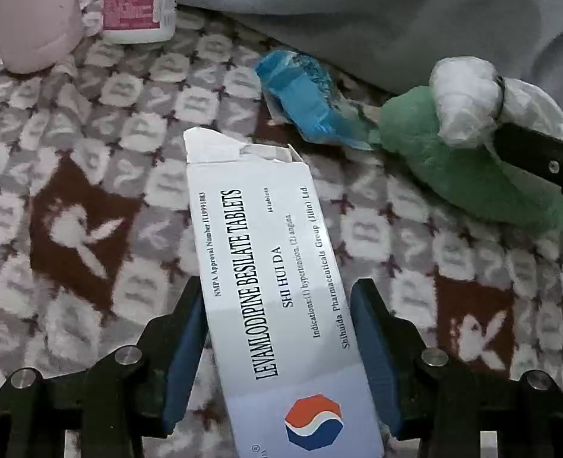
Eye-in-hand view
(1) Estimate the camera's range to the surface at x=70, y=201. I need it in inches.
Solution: 5.8
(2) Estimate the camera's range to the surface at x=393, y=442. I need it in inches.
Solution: 5.2
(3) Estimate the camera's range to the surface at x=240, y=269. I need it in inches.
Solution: 4.2
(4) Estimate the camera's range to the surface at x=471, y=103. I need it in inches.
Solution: 5.1
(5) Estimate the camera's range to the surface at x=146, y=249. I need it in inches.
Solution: 6.1
